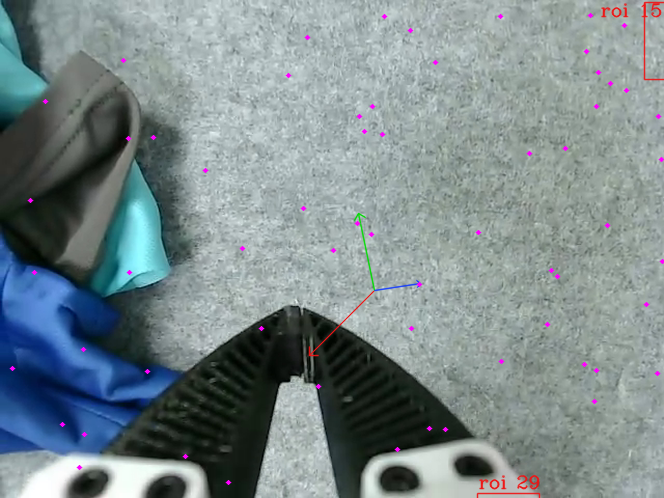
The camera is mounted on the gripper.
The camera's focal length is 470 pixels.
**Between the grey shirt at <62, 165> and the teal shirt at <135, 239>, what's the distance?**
~3.8 centimetres

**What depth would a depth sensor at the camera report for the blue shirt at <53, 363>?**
That's 17.8 centimetres.

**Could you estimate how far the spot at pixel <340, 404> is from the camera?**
Depth: 9.5 centimetres.

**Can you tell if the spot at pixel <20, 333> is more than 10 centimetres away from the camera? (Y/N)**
Y

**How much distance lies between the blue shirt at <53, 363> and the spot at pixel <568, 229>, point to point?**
Approximately 22.1 centimetres.

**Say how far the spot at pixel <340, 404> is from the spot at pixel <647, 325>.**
roughly 18.8 centimetres

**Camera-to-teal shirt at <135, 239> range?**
About 19.4 centimetres from the camera.

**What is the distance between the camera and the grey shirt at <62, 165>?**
I'd say 18.2 centimetres.

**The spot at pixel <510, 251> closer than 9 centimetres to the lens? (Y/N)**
N

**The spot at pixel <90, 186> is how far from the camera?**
That's 19.0 centimetres.

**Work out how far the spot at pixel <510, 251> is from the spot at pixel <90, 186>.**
They're about 18.2 centimetres apart.

